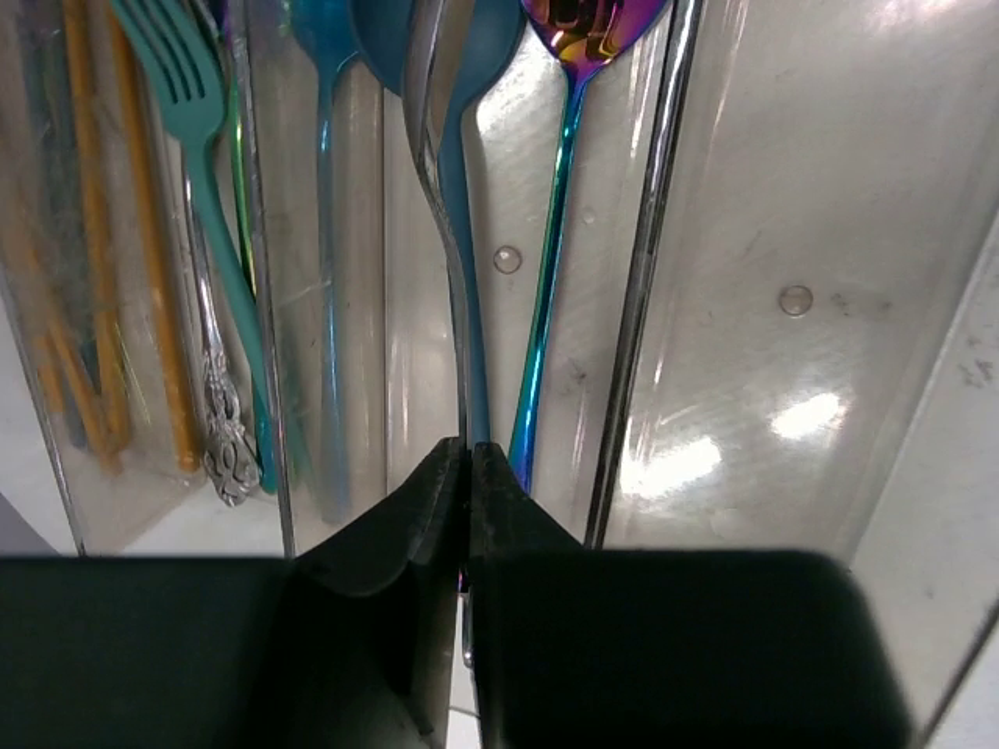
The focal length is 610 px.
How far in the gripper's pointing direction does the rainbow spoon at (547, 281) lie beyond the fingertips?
Approx. 0.049 m.

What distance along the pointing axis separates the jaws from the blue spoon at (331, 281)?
Still 0.065 m.

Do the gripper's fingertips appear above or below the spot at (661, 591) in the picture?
The gripper's fingertips appear above the spot at (661, 591) in the picture.

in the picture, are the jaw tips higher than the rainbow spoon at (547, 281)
No.

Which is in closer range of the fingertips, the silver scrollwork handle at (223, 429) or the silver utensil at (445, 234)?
That's the silver utensil.

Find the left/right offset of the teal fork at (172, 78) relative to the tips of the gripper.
About 0.089 m to the left.

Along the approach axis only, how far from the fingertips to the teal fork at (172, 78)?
0.099 m.

